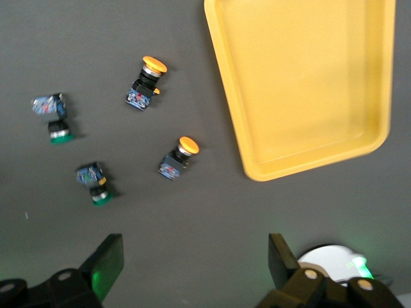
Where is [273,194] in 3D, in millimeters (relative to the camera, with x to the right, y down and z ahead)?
(137, 82, 514)

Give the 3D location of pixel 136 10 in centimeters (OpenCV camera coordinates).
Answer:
(-10.4, -20.9, 35.7)

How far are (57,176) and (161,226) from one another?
227 mm

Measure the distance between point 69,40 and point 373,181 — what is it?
61.6 cm

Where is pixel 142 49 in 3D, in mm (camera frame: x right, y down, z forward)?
(-99, -162, 380)

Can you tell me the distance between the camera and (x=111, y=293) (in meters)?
0.617

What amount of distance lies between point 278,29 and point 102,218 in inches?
18.92

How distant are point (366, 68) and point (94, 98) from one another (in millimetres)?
453

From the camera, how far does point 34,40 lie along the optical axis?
0.366 metres

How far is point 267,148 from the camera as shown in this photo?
0.464m

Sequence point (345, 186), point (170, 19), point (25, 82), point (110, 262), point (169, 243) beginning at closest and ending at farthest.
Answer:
point (110, 262) → point (170, 19) → point (25, 82) → point (345, 186) → point (169, 243)

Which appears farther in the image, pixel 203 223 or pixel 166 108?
pixel 203 223

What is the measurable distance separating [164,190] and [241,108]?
8.71 inches

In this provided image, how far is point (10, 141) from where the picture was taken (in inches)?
16.93

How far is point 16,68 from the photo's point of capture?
14.99 inches

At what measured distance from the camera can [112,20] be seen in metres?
0.361

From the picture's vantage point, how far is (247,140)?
42.6 centimetres

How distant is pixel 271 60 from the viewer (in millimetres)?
395

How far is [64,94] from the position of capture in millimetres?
402

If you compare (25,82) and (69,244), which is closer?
(25,82)

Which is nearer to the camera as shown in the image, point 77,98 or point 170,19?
point 170,19

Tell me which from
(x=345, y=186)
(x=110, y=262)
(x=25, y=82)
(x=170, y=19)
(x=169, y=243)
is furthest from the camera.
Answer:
(x=169, y=243)

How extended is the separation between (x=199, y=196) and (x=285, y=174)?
6.79 inches
